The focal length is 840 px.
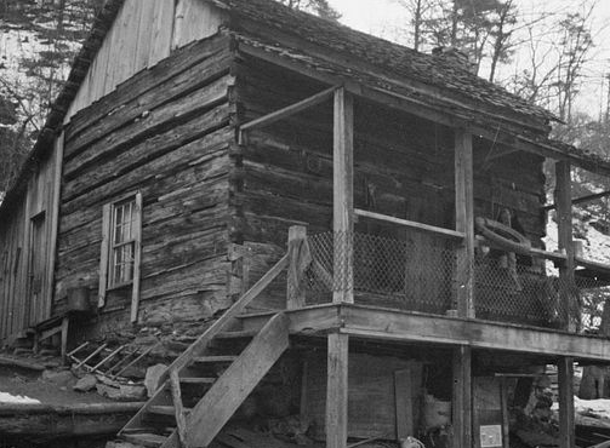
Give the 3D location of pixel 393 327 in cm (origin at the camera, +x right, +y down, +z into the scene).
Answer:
(89, 104, 831)

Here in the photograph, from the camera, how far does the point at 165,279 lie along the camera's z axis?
396 inches

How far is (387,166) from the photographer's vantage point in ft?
35.0

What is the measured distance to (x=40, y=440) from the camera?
7559 millimetres

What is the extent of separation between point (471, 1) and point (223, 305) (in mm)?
6349

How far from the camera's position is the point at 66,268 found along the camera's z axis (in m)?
12.2

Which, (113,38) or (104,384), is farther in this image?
(113,38)

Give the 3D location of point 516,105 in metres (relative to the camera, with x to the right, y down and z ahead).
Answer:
(3.26, -1.82, 12.84)

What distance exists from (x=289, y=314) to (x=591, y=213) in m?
7.87

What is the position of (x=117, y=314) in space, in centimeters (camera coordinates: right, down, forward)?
(-241, 118, 1096)

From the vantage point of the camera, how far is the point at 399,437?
9.69 meters

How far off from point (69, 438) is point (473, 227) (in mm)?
5248

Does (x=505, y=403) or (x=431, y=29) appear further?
(x=431, y=29)

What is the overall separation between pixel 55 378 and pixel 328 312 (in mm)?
3533

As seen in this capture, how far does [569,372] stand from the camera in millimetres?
10249

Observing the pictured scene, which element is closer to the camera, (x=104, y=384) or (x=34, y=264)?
(x=104, y=384)

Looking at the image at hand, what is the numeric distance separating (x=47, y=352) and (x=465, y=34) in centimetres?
817

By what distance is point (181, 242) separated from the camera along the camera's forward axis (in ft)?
32.6

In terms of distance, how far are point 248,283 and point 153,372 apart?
4.70 ft

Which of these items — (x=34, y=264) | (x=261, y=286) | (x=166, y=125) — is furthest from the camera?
(x=34, y=264)

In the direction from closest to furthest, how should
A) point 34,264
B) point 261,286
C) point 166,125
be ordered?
point 261,286 < point 166,125 < point 34,264

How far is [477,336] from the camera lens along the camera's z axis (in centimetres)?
913

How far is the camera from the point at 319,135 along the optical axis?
396 inches
